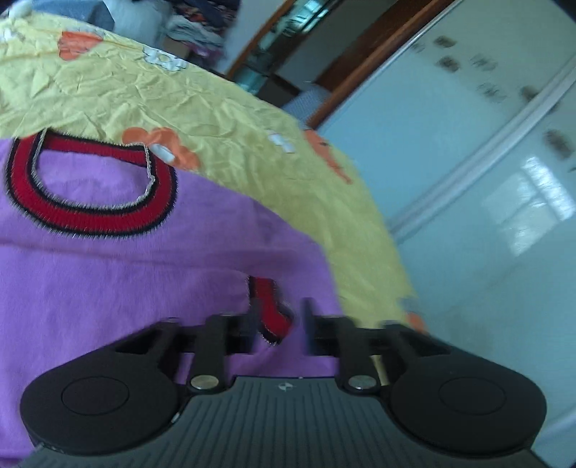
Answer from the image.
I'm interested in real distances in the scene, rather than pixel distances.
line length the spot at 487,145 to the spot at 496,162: 3 inches.
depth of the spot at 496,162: 23 inches.
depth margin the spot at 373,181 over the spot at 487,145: 15 inches.
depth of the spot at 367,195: 24 inches.
